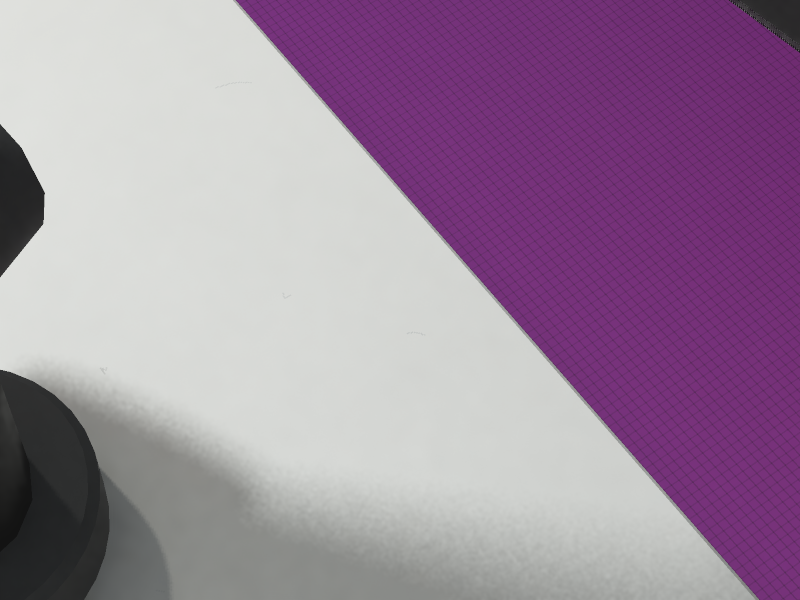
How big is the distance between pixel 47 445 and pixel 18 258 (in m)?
0.118

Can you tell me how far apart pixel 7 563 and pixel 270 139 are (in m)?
0.240

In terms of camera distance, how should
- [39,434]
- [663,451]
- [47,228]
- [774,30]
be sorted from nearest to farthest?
[774,30] < [39,434] < [47,228] < [663,451]

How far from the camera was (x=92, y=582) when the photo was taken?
0.723 m

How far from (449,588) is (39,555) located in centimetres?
15.5

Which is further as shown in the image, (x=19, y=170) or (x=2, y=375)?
(x=2, y=375)

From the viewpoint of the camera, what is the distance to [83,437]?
2.381 ft

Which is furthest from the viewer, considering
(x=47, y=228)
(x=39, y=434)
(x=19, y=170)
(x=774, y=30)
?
(x=47, y=228)

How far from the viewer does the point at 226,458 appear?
0.758 meters

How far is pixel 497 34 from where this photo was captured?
2.113m

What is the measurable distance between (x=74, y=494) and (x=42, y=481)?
0.014m

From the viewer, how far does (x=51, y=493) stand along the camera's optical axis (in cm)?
71.0

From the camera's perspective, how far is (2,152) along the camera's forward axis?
0.562m

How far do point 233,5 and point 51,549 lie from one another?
30.0cm

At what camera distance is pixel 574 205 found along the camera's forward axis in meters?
1.987

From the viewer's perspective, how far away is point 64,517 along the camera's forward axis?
2.313 ft

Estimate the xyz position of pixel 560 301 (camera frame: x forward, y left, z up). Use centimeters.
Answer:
(192.3, -16.2, -0.2)

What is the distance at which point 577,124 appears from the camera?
2.045 m

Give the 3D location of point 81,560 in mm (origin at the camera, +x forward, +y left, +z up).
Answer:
(702, 118, -96)

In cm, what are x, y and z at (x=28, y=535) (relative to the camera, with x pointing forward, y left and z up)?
(70.1, 13.7, -8.7)

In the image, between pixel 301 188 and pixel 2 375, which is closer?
pixel 2 375

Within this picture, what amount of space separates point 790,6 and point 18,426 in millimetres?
535

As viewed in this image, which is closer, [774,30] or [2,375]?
[774,30]
